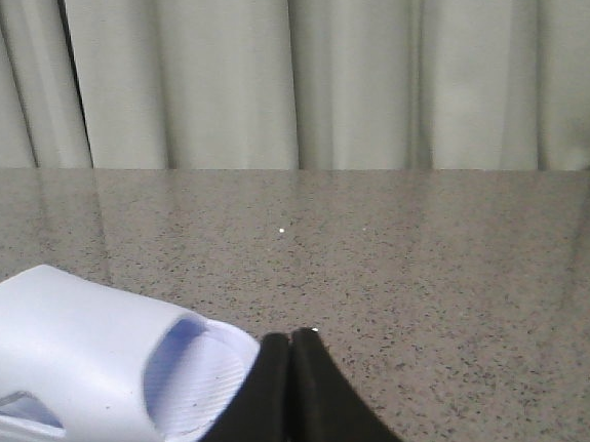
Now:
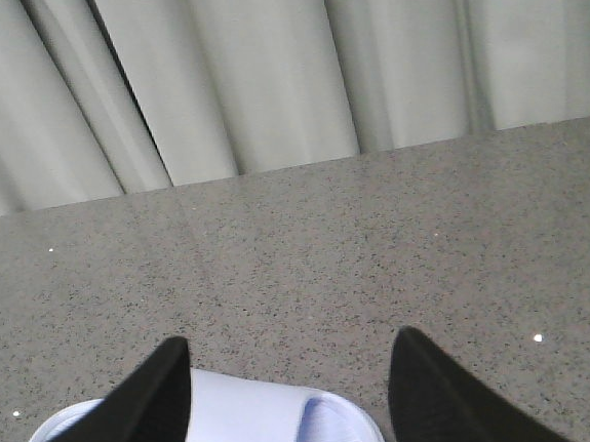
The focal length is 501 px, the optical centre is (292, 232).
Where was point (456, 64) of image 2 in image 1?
[403, 96]
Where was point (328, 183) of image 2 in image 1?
[262, 184]
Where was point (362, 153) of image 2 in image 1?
[301, 168]
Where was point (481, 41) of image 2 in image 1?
[430, 80]
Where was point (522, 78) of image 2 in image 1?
[463, 122]
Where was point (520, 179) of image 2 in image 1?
[453, 201]
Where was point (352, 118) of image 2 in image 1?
[297, 131]
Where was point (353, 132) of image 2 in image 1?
[295, 146]
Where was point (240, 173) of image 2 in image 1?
[171, 168]
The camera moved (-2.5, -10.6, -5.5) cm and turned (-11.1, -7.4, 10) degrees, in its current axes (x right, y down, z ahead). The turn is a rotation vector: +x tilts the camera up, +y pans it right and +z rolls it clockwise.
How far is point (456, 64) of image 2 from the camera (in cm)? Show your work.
Same point in image 1: (403, 96)
Lens distortion: small
With the camera's turn undone = (403, 96) rotated by (11.1, 7.4, -10) degrees = (447, -49)
Shift in y = -49 - 64 = -113 px
Pixels from centre = -49 - 232 = -281 px
Depth = (focal length × move down - pixels from centre × move ahead) / shift = (501 × (-10.6) - (-281) × (-5.5)) / (-113) = (-5310.6 - 1545.5) / (-113) = -6856.1 / (-113) = 60.7 cm
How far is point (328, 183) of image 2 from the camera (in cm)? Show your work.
Same point in image 1: (262, 184)
Lens distortion: small
With the camera's turn undone = (262, 184) rotated by (11.1, 7.4, -10) degrees = (310, 84)
Shift in y = 84 - 183 = -99 px
Pixels from centre = 84 - 232 = -148 px
Depth = (focal length × move down - pixels from centre × move ahead) / shift = (501 × (-10.6) - (-148) × (-5.5)) / (-99) = (-5310.6 - 814) / (-99) = -6124.6 / (-99) = 61.9 cm
